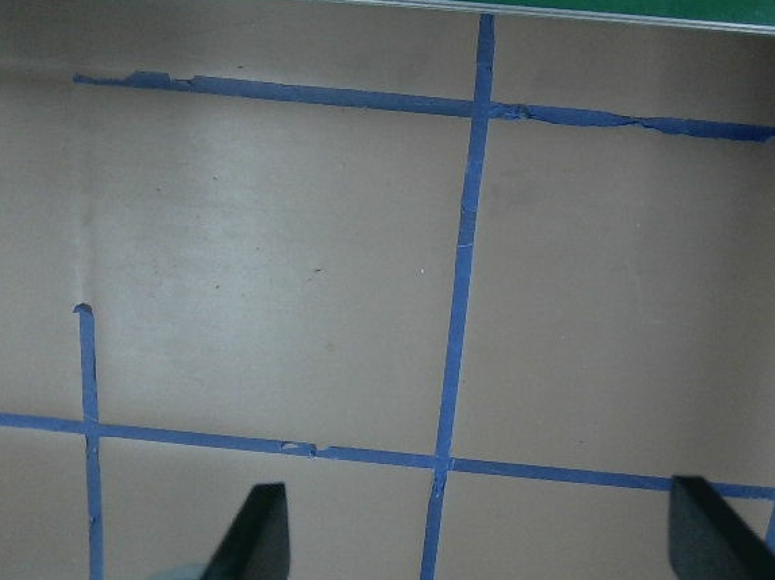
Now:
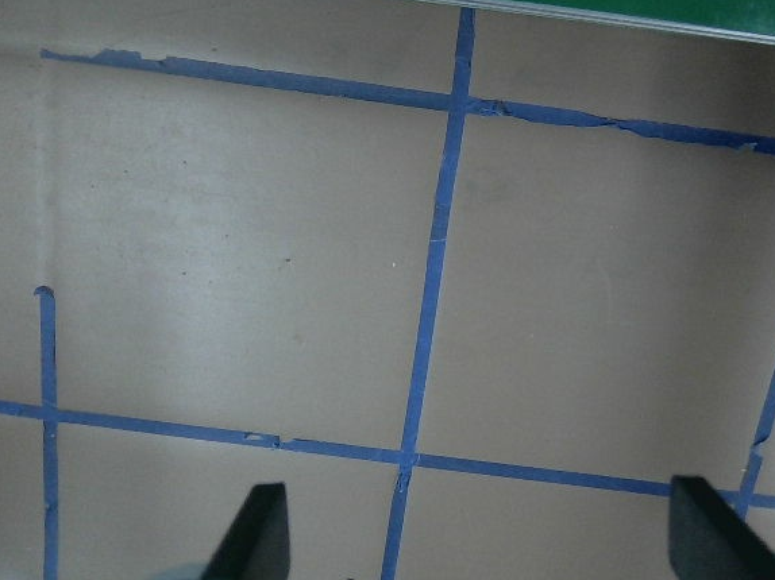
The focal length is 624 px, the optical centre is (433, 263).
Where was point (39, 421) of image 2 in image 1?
[82, 436]
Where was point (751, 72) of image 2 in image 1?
[774, 64]
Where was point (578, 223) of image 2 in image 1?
[605, 223]
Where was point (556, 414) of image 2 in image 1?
[590, 415]
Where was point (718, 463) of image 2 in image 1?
[757, 460]
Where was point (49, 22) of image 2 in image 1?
[80, 48]
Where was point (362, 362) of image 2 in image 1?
[394, 368]
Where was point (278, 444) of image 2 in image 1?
[314, 452]
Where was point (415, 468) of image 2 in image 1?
[450, 473]
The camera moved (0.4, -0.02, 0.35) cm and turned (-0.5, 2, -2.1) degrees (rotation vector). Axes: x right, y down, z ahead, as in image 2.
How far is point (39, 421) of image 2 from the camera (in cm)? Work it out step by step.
Same point in image 1: (82, 436)
Lens distortion: small
Without the rotation = (82, 436) rotated by (0.5, -2, 2.1) degrees = (47, 420)
Disparity in x = 47 - 39 = 8 px, too small to triangulate
Estimated depth ~ 42.7 cm
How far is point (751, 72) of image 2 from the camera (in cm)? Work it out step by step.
Same point in image 1: (774, 64)
Lens distortion: small
Without the rotation = (774, 64) rotated by (0.5, -2, 2.1) degrees = (754, 74)
Disparity in x = 754 - 751 = 3 px, too small to triangulate
Estimated depth ~ 37.0 cm
